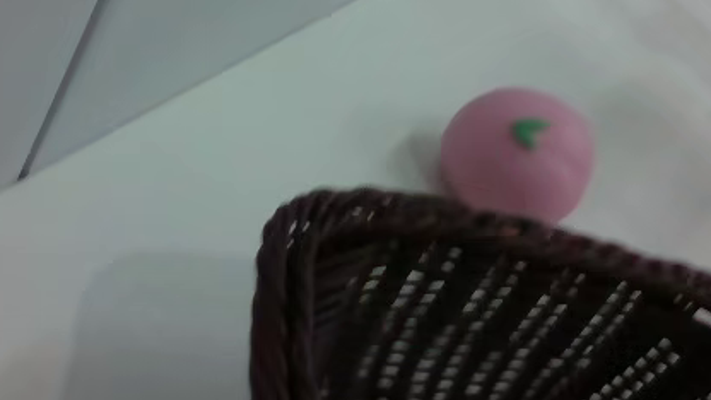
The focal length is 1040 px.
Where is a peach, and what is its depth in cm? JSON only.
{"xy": [515, 151], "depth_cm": 45.2}
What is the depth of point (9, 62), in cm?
31.2
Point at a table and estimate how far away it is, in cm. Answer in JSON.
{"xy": [101, 253], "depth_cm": 38.2}
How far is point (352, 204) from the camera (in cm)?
30.7
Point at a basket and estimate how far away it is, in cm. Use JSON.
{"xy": [494, 373], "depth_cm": 36.7}
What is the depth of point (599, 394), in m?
0.378
